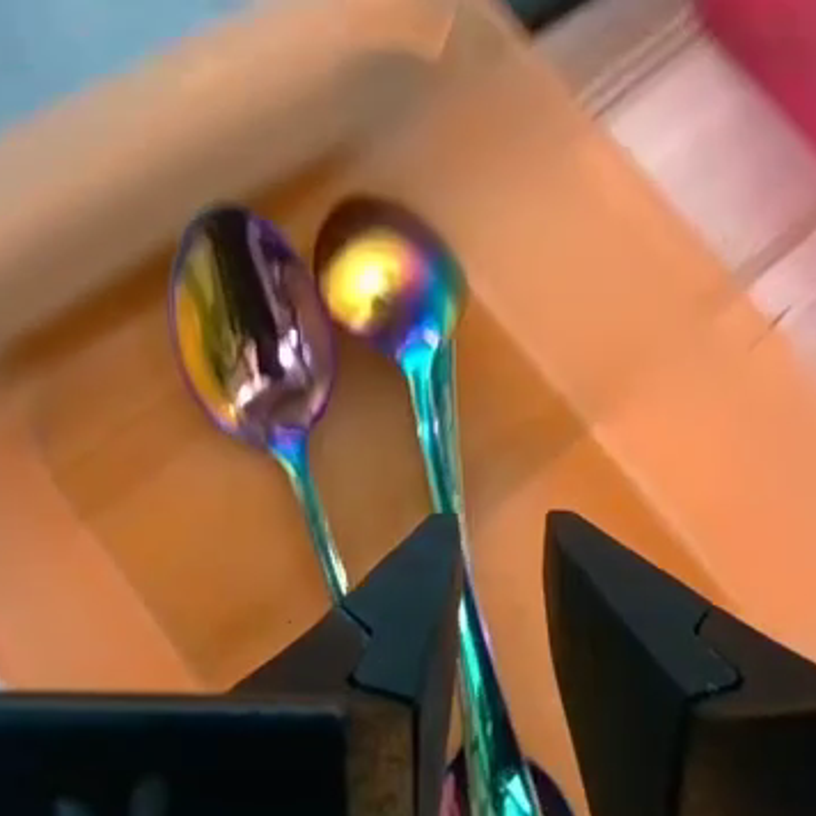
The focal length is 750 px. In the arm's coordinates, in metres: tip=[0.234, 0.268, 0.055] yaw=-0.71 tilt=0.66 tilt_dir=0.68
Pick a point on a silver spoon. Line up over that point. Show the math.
Silver spoon: pixel (246, 317)
Where the gripper would land: (448, 584)
Error right in the image ~ -0.047 m
Error up in the image ~ 0.053 m
Image right, in the arm's axes = (cos(yaw), sin(yaw)) = (cos(-0.71), sin(-0.71)) = (0.758, -0.652)
Image up, in the arm's axes = (-sin(yaw), cos(yaw)) = (0.652, 0.758)
Move = error right * image right + error up * image up = -0.047 * (0.758, -0.652) + 0.053 * (0.652, 0.758) = (-0.001, 0.071) m
New position = tip + move = (0.234, 0.268) + (-0.001, 0.071) = (0.233, 0.339) m
Distance to move = sqrt((-0.001)**2 + 0.071**2) = 0.071 m
Lined up already (within 0.02 m)? 0.071 >= 0.02, so no
